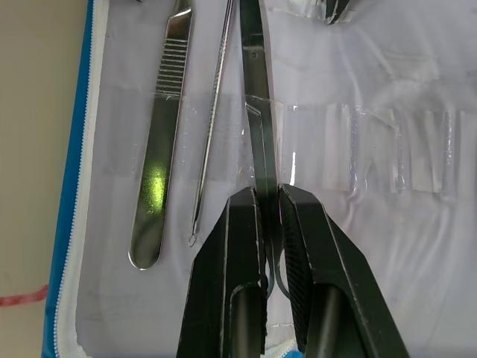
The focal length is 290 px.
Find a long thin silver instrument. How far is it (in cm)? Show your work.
Position in the image: (144, 250)
Edge pixels: (149, 132), (175, 136)
Apparent size = √((175 − 149)² + (136 − 132)²) = 26 px
Physical size ≈ 1.1 cm
Distance from the camera = focal length × physical size / apparent size = 290 × 1.1 / 26 = 12.3 cm
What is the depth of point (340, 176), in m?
0.129
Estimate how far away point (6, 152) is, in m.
0.121
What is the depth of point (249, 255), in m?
0.064
